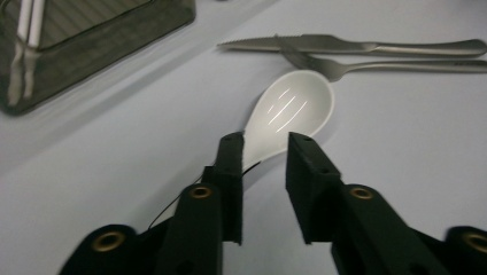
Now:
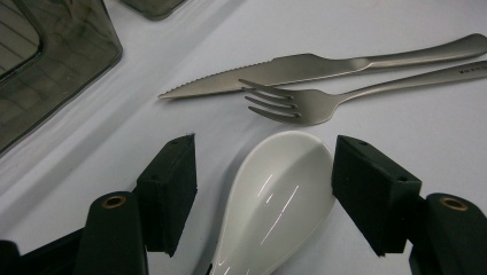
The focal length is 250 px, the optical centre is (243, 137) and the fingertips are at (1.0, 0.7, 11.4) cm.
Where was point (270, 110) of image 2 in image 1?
[295, 64]
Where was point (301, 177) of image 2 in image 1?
[309, 97]
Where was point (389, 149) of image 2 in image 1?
[380, 107]
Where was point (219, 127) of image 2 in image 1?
[257, 72]
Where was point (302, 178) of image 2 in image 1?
[310, 98]
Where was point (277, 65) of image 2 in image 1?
[304, 39]
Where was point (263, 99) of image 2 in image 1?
[291, 58]
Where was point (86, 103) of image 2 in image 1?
[167, 44]
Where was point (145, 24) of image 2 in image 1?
[212, 2]
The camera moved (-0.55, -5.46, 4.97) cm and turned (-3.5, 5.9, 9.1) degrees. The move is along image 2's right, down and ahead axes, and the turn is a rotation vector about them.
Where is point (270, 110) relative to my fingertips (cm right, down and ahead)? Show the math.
In image 1: (295, 64)
Lens distortion: small
Corrected for the turn = (295, 64) rotated by (3.5, -5.9, -9.1) degrees = (256, 43)
Shift in y = 43 - 110 = -67 px
Pixels from centre = 43 - 137 = -94 px
Depth = (focal length * move down - pixels from centre * move ahead) / shift = (250 * (-5.46) - (-94) * 4.97) / (-67) = (-1365 - (-467.18)) / (-67) = -897.82 / (-67) = 13.4 cm
Right of the camera = (x - centre x) * depth / focal length = (270 - 243) * 13.4 / 250 = 1.4 cm
Down from the camera = (y - centre y) * depth / focal length = (110 - 137) * 13.4 / 250 = -1.4 cm
Offset = (right, down, depth) - fingertips = (1.4, -1.4, 13.4) - (1.0, 0.7, 11.4) = (0.4, -2.1, 2.0) cm
Between the fingers? no
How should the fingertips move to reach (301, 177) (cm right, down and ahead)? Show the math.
In image 1: (309, 97)
Lens distortion: small
Corrected for the turn = (309, 97) rotated by (3.5, -5.9, -9.1) degrees = (275, 74)
Shift in y = 74 - 177 = -103 px
Pixels from centre = 74 - 137 = -63 px
Depth = (focal length * move down - pixels from centre * move ahead) / shift = (250 * (-5.46) - (-63) * 4.97) / (-103) = (-1365 - (-313.11)) / (-103) = -1051.89 / (-103) = 10.2 cm
Right of the camera = (x - centre x) * depth / focal length = (301 - 243) * 10.2 / 250 = 2.4 cm
Down from the camera = (y - centre y) * depth / focal length = (177 - 137) * 10.2 / 250 = 1.6 cm
Offset = (right, down, depth) - fingertips = (2.4, 1.6, 10.2) - (1.0, 0.7, 11.4) = (1.4, 0.9, -1.2) cm
Between the fingers? yes
